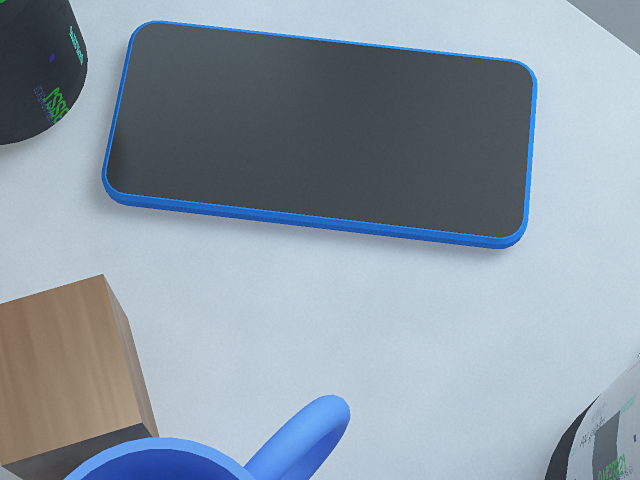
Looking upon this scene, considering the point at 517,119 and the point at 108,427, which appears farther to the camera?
the point at 517,119

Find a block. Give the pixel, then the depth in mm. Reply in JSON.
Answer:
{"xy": [68, 380], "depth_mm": 342}

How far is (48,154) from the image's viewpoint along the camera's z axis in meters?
0.421

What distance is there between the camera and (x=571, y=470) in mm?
334

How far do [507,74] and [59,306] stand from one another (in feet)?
0.601

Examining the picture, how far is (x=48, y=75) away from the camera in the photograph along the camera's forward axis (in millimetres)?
393

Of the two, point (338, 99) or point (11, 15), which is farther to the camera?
point (338, 99)

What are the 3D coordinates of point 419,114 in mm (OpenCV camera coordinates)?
(36, -45, 417)

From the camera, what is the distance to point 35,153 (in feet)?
1.381

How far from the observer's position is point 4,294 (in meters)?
0.402

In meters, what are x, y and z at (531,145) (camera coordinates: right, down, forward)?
(0.076, -0.034, 0.413)

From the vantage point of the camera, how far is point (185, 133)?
41.4cm

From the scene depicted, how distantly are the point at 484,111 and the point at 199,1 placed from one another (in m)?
0.118

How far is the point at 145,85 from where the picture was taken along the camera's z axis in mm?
421

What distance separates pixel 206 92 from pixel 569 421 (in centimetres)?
17.3

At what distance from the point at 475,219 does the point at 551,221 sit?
29 millimetres

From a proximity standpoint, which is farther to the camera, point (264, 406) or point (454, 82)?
point (454, 82)

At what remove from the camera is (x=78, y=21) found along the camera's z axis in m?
0.440
